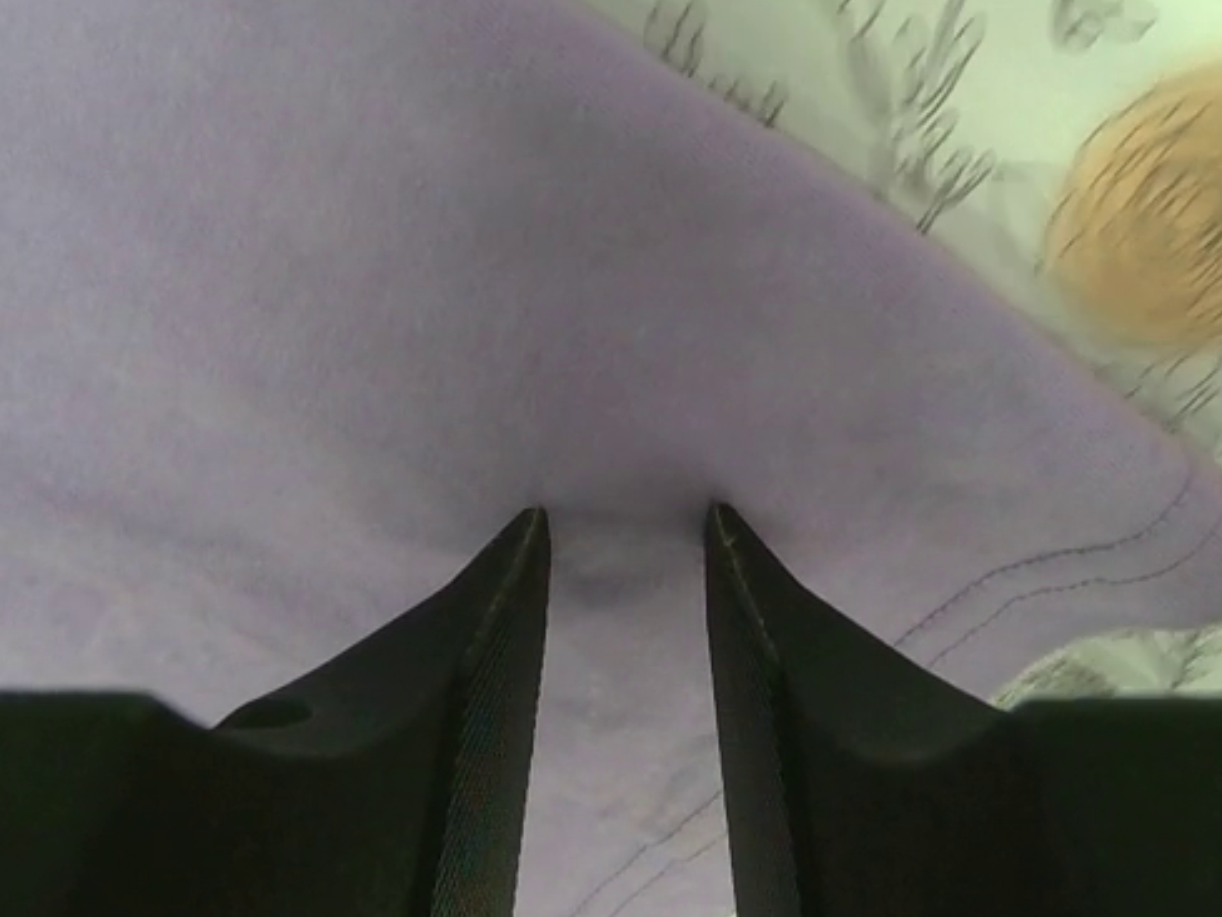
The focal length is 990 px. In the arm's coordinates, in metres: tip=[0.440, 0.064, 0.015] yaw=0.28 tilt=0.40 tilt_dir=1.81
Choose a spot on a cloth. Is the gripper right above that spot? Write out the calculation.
Cloth: at (209, 166)
Going straight down, the gripper lands at: (625, 526)
Error right in the image ≈ -0.052 m
Error up in the image ≈ 0.055 m
Image right, in the arm's axes = (cos(yaw), sin(yaw)) = (cos(0.28), sin(0.28)) = (0.961, 0.276)
Image up, in the arm's axes = (-sin(yaw), cos(yaw)) = (-0.276, 0.961)
Move = error right · image right + error up · image up = -0.052 · (0.961, 0.276) + 0.055 · (-0.276, 0.961) = (-0.065, 0.039) m
New position = tip + move = (0.440, 0.064) + (-0.065, 0.039) = (0.375, 0.103) m
Length of the move = √((-0.065)² + 0.039²) = 0.076 m
Lined up (within 0.02 m)? 0.076 ≥ 0.02, so no
